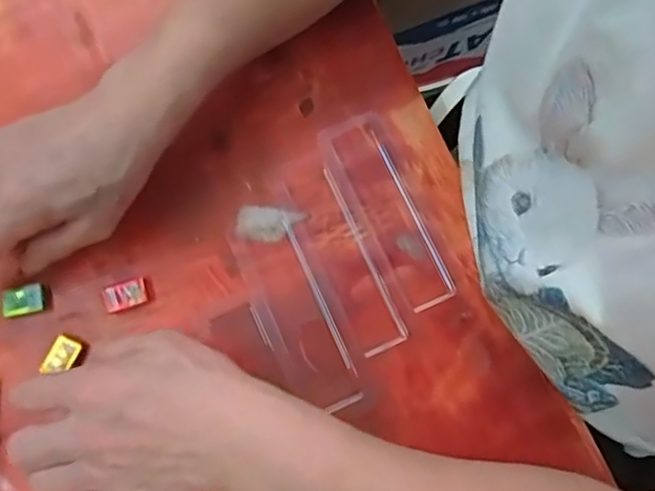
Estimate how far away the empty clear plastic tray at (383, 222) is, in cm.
38.7
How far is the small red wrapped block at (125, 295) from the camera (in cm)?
37.6
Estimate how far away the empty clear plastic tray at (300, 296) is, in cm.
37.5
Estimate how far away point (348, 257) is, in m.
0.378
